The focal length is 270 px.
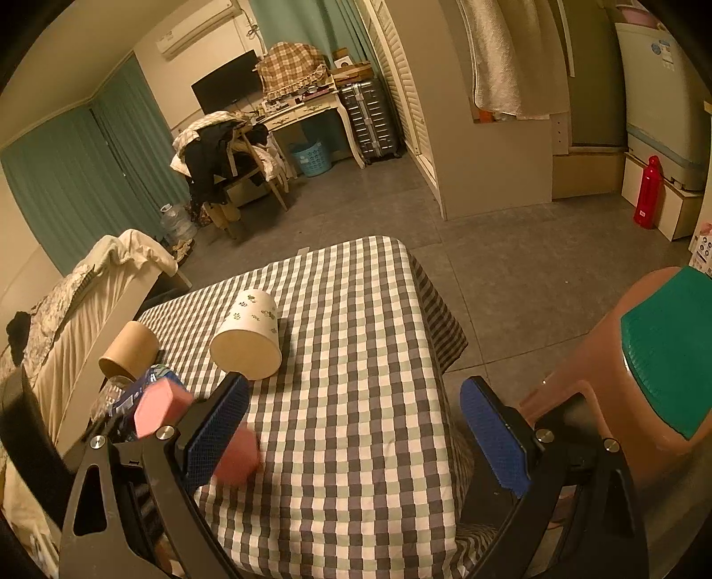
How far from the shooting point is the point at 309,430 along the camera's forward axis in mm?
212

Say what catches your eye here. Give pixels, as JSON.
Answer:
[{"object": "pink stool", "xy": [602, 364]}]

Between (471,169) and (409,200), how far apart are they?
1.637 ft

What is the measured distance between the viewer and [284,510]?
16.4 cm

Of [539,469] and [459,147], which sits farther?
[459,147]

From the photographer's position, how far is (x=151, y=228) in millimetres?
2797

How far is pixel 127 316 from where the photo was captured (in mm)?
1094

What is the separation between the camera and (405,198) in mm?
1511

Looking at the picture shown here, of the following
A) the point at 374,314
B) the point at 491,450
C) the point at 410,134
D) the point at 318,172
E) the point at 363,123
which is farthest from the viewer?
the point at 318,172

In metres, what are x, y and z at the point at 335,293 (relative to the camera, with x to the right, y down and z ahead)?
(-0.023, -0.007, 0.322)

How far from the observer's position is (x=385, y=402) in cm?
21.0

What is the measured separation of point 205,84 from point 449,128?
2.465 m

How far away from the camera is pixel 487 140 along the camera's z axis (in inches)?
36.31

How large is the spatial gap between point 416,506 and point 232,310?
9.58 inches

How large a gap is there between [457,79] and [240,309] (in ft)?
3.628

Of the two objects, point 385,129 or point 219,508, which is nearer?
point 219,508

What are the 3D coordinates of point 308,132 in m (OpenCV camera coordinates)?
(-0.441, -1.565, 2.209)

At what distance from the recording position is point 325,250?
394 millimetres
